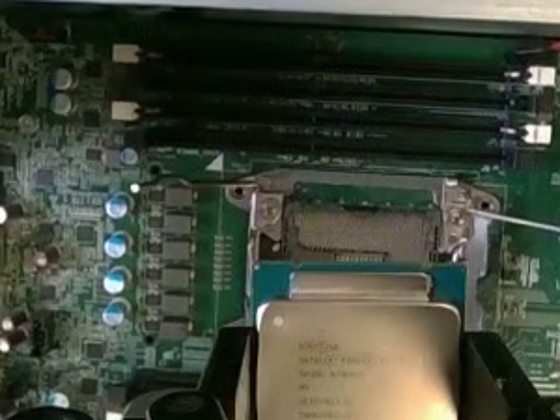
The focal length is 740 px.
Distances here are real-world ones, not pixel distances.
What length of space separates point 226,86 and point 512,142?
0.11 m

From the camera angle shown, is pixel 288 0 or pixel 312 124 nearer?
pixel 288 0

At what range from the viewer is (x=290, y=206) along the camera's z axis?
0.28m

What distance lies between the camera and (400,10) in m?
0.12

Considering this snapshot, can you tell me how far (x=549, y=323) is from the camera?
0.29 m

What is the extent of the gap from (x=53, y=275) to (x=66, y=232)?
0.72 inches

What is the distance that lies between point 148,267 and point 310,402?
16.2 centimetres

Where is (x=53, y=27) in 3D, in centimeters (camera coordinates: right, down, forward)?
(-8.8, -7.1, 28.2)

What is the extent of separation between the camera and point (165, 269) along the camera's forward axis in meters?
0.29

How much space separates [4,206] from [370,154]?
145 millimetres

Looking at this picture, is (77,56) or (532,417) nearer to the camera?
(532,417)

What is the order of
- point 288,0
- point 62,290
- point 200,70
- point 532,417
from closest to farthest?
point 532,417 → point 288,0 → point 200,70 → point 62,290

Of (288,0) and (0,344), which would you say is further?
(0,344)

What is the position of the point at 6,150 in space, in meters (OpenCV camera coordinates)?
(-0.108, -0.024, 0.291)

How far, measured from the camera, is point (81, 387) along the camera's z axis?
0.996 feet

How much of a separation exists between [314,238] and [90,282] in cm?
9.1

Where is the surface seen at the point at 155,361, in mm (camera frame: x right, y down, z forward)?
(-49, 59, 299)

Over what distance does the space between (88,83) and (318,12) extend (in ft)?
0.58

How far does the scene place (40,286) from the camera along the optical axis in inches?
11.76

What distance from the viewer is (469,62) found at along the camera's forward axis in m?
0.27

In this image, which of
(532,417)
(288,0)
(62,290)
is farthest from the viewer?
(62,290)

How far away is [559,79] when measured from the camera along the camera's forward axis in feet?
0.89

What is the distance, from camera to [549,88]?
255 millimetres
